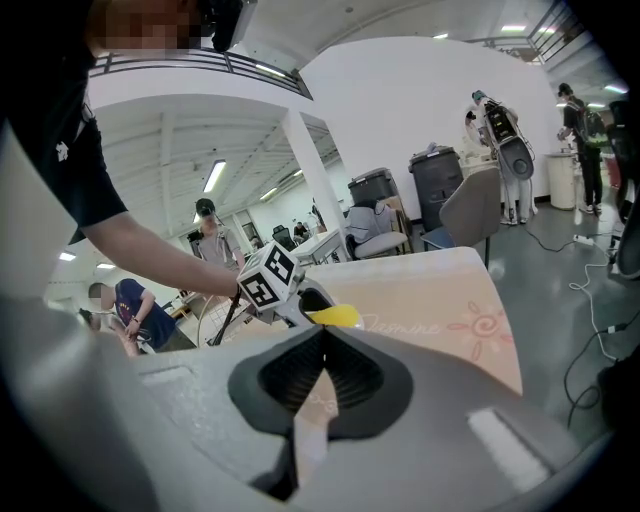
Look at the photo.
What depth would a depth sensor at the camera report for pixel (429,193), in meters? Tell me briefly.
Depth: 1.48m.
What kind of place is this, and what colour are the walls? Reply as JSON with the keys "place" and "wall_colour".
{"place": "large indoor workspace", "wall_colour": "white"}
Please give distance of pixel (325,142) from the spot near (334,316). In meters, please. Answer in a sentence.
My estimate is 4.72m.
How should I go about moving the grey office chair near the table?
Hold it by the backrest and move it slowly, keeping it clear of the cables on the floor.
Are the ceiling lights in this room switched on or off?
The ceiling lights are switched on.
